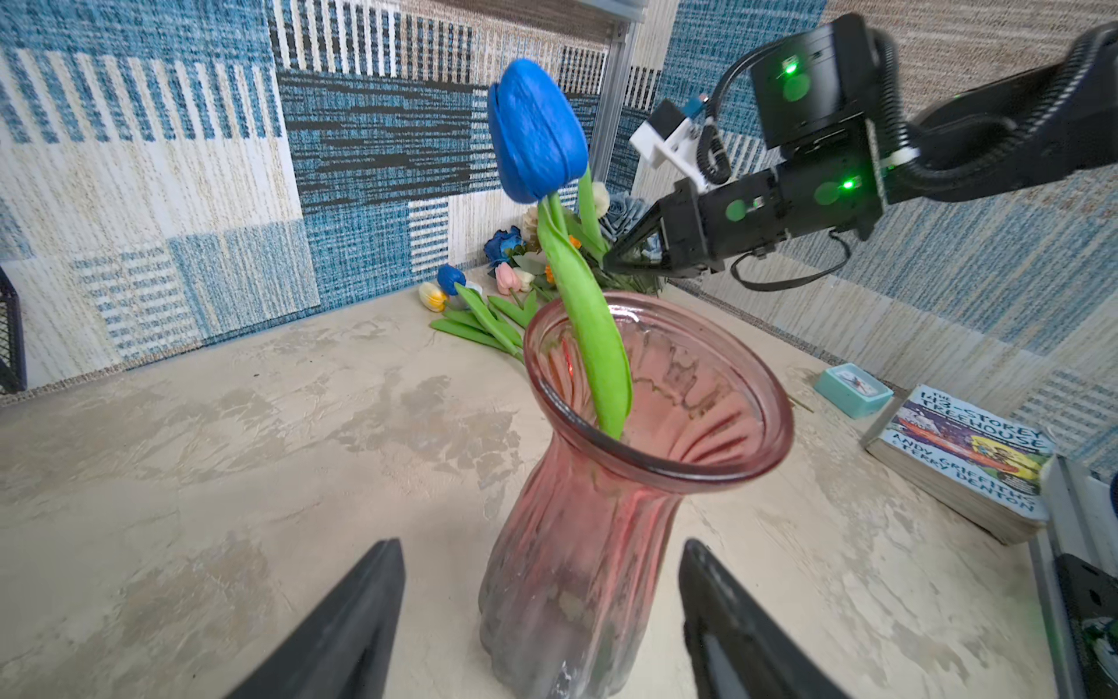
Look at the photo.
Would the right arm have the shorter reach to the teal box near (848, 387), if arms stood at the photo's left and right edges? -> yes
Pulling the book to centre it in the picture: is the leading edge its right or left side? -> left
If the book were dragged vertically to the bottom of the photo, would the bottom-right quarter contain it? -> yes
